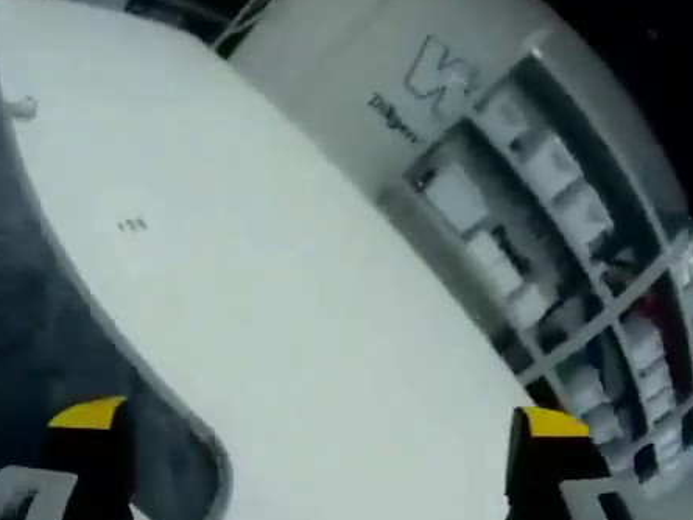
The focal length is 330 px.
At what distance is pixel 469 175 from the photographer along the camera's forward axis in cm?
215.0

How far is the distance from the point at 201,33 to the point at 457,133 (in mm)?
2029

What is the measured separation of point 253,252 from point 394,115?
215.3cm

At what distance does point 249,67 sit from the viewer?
2.200 meters

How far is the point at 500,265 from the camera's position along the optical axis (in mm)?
1972

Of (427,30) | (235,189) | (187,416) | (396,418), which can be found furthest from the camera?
(427,30)

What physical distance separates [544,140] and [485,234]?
27.83 inches

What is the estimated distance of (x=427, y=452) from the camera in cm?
29.4

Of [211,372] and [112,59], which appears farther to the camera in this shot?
[112,59]

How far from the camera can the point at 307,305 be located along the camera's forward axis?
0.316 m

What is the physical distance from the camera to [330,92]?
7.155 feet

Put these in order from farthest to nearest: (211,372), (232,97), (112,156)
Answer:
(232,97) > (112,156) > (211,372)

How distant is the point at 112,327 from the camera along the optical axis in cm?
15.5

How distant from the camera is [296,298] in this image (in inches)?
12.22

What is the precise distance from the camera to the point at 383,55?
2018 millimetres

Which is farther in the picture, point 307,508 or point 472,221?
point 472,221

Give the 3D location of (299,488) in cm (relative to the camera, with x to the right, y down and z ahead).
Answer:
(-2.6, 14.9, 17.6)

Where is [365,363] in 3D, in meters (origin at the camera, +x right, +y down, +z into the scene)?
(0.020, 0.104, 0.321)

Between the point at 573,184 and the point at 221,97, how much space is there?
1.768m

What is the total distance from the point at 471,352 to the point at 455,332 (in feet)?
0.174

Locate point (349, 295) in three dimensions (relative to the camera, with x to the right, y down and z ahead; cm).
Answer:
(0.4, 4.1, 38.9)

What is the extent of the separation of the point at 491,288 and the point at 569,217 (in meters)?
0.667
